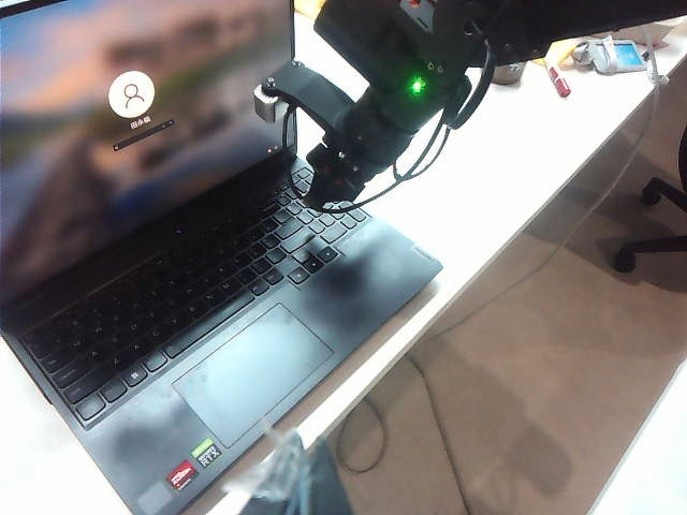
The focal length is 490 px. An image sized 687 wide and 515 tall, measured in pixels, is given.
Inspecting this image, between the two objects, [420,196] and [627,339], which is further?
[627,339]

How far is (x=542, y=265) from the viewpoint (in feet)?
5.238

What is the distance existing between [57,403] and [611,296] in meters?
1.559

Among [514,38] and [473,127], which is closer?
[514,38]

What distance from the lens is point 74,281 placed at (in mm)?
460

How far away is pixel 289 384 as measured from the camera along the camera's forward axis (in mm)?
424

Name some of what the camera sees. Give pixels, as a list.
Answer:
- cable (599, 202)

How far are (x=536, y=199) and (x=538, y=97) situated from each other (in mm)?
249

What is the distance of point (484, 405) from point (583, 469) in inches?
10.62

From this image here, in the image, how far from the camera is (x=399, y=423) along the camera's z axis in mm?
1218

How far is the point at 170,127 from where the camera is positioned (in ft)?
1.456

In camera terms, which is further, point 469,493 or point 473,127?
point 469,493

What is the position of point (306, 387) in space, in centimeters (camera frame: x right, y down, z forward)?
(-4.0, 11.2, 42.5)

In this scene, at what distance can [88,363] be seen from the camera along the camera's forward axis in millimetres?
418

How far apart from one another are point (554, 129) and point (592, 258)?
3.444 ft

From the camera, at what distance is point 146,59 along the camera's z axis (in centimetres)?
39.0

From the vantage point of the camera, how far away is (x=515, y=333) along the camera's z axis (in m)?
1.421

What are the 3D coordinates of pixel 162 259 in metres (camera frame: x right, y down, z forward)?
(-0.191, 0.000, 0.492)
